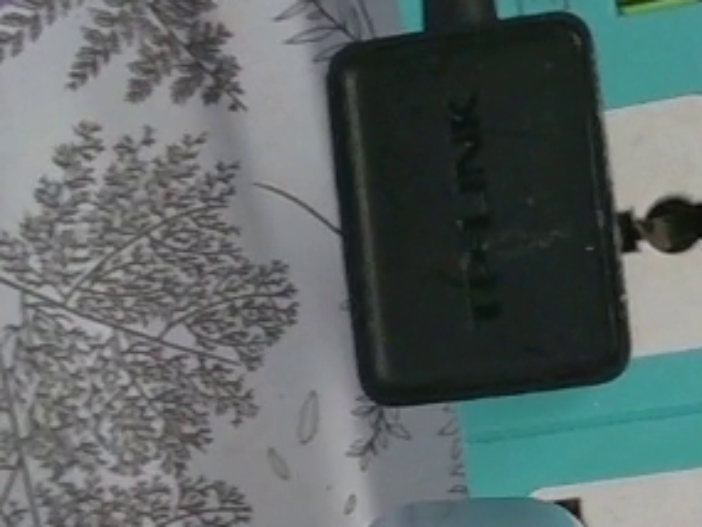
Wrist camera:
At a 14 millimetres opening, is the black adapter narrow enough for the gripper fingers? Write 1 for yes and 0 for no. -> 0
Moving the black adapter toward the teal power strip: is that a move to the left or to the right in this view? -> right
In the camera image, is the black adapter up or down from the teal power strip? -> up
